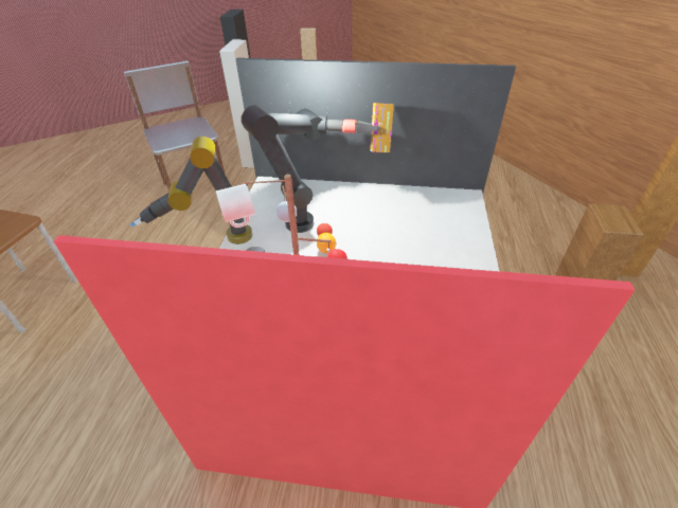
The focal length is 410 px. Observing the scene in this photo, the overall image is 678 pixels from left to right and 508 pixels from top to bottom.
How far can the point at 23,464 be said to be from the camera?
166.5cm

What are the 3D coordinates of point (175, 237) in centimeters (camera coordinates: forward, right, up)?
(273.5, -109.0, 10.9)

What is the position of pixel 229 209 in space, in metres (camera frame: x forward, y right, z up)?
(1.023, -0.273, 0.112)

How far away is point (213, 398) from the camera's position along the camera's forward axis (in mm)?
1214

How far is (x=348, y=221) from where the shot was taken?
178.3 cm

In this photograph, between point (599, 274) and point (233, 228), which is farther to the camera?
point (599, 274)

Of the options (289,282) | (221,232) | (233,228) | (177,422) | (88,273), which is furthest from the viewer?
(221,232)

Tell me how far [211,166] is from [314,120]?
18.24 inches

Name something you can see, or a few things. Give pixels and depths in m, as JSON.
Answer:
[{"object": "box", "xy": [384, 125], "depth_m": 1.661}, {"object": "mug", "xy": [235, 204], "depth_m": 1.025}]

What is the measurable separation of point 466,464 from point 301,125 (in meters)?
1.309

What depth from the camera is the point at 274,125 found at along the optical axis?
4.545 ft

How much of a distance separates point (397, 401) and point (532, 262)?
177.9 cm

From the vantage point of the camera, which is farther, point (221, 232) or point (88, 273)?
point (221, 232)

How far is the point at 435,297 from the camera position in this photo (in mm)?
803

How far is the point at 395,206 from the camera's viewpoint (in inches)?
73.21

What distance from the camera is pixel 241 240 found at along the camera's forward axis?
1.666m

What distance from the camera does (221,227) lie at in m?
2.813

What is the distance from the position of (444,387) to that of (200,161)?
1.066m
